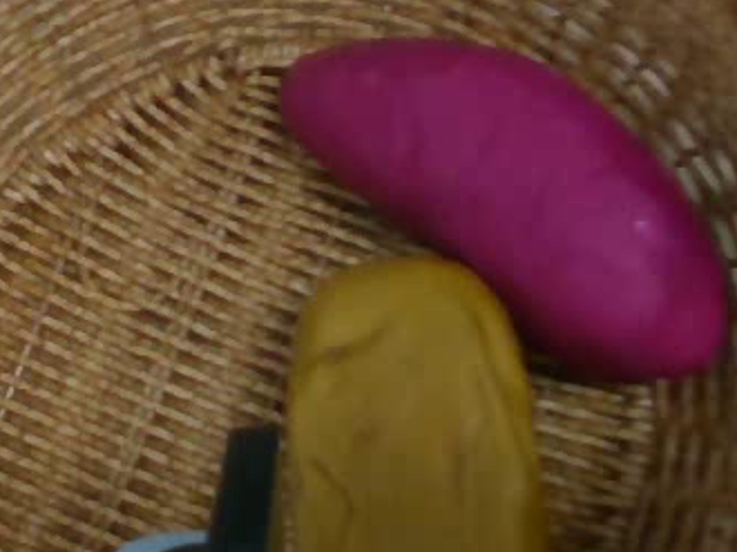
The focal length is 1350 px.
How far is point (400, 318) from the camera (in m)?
0.254
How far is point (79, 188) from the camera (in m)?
0.334
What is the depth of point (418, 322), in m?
0.252
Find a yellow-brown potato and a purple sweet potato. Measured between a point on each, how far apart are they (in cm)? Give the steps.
Yellow-brown potato: at (409, 443), depth: about 24.4 cm
Purple sweet potato: at (510, 200), depth: about 26.3 cm
Offset in the image plane: about 5.0 cm
Depth offset = 26.3 - 24.4 = 1.9 cm
Total distance = sqrt(offset in the image plane^2 + depth offset^2) = sqrt(5.0^2 + 1.9^2) = 5.3 cm
